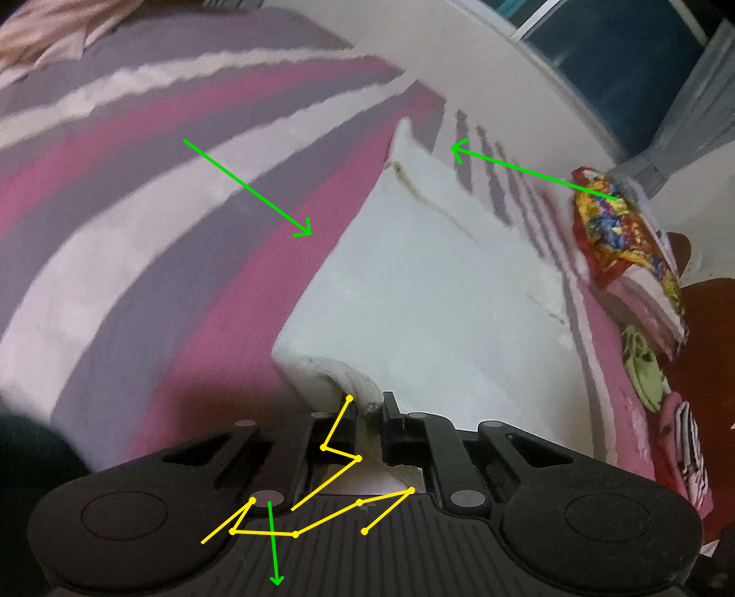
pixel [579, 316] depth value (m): 0.61
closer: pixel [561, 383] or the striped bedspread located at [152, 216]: striped bedspread located at [152, 216]
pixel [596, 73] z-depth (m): 0.95
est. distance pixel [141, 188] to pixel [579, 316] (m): 0.73
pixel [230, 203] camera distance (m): 0.23
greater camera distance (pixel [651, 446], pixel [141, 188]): pixel [651, 446]
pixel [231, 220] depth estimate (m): 0.22
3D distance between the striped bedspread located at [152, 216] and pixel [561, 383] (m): 0.47
